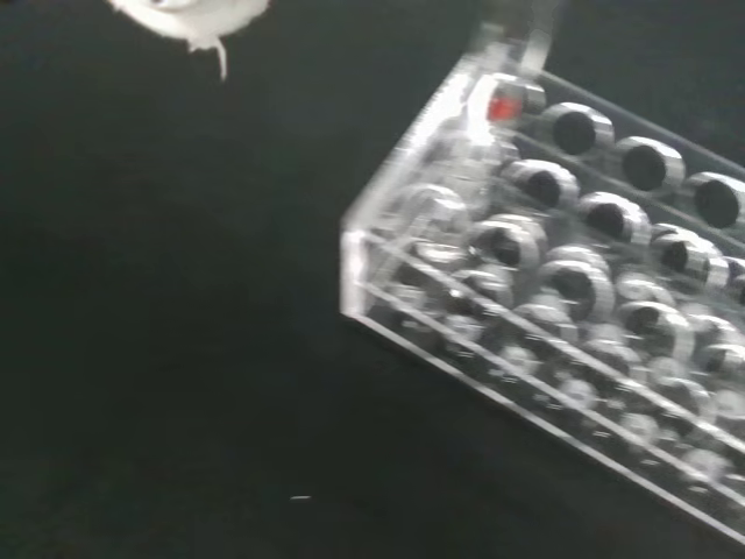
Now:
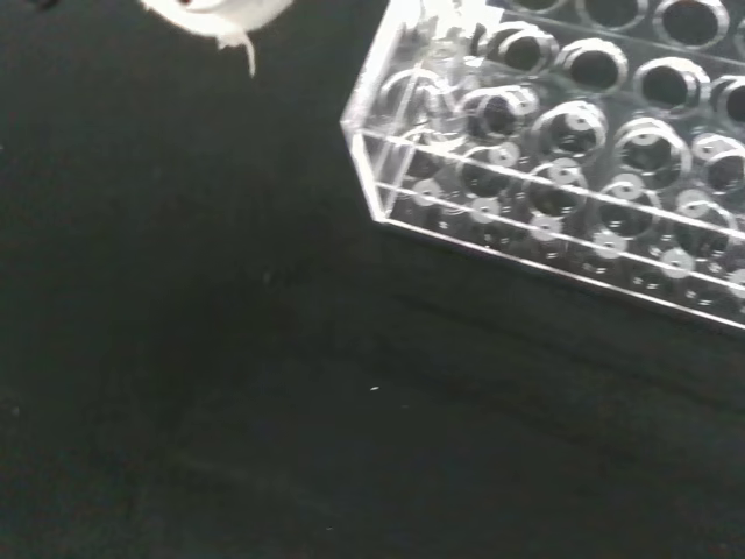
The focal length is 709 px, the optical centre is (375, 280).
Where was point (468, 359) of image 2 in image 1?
[410, 484]
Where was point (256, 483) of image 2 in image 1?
out of view
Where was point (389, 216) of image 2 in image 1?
[362, 313]
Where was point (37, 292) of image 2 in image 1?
out of view
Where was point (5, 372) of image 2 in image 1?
out of view
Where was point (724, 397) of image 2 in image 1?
out of view
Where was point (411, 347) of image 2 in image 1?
[352, 458]
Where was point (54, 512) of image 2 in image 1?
out of view
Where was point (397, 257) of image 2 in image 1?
[358, 358]
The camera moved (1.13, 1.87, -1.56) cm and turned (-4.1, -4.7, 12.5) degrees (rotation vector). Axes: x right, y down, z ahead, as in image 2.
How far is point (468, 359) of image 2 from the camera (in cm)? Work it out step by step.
In image 1: (410, 484)
Lens distortion: small
Without the rotation = (410, 484) rotated by (4.1, 4.7, -12.5) degrees = (505, 414)
Disparity in y = 414 - 359 = 55 px
Pixels from centre = 414 - 280 = 134 px
Depth = (focal length * move down - pixels from centre * move ahead) / disparity = (709 * 1.87 - 134 * (-1.56)) / 55 = (1325.83 - (-209.04)) / 55 = 1534.87 / 55 = 27.9 cm
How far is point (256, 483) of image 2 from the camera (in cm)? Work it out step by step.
In image 1: out of view, so can't triangulate
Estimated depth ~ 27.2 cm
